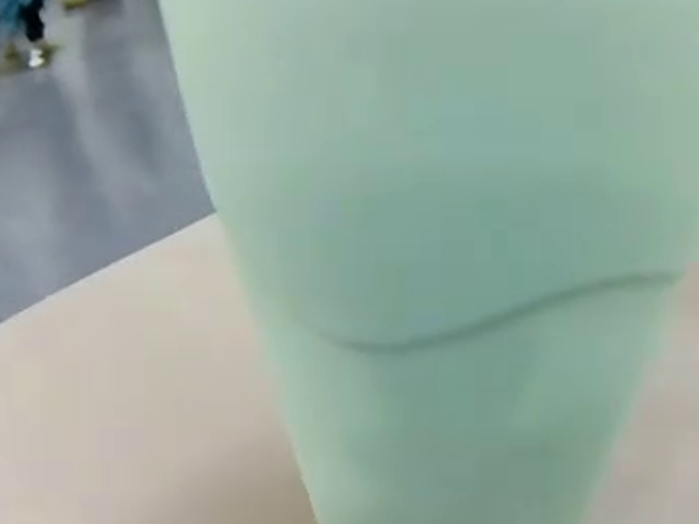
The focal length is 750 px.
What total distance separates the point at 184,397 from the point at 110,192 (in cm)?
182.5

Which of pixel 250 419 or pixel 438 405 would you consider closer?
pixel 438 405

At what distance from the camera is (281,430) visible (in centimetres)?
22.0

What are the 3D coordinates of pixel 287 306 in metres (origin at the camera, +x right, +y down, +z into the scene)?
(-0.008, 0.006, 0.101)

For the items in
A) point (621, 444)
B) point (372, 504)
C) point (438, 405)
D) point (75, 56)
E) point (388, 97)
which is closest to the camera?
point (388, 97)

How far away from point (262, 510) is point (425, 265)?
138 millimetres

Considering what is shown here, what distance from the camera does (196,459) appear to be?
0.703 feet

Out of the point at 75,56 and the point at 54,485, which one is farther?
the point at 75,56

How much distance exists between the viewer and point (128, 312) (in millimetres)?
268

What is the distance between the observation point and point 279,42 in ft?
0.234

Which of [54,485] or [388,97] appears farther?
[54,485]

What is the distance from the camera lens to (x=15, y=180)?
2.049m

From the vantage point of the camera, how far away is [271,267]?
0.097 m

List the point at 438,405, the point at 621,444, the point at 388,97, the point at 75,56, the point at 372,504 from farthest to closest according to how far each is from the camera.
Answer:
the point at 75,56
the point at 621,444
the point at 372,504
the point at 438,405
the point at 388,97

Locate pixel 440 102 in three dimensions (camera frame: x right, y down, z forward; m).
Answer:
(0.008, -0.015, 0.068)

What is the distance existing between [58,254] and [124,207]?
0.735ft

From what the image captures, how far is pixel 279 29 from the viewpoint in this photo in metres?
0.070

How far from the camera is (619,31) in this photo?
0.064 meters

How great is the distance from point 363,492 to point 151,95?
2.425 m

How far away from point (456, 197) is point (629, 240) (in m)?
0.024

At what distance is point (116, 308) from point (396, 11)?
0.230 metres

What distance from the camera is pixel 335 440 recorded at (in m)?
0.119

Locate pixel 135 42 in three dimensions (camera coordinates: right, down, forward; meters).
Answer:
(-0.848, -0.864, 2.775)
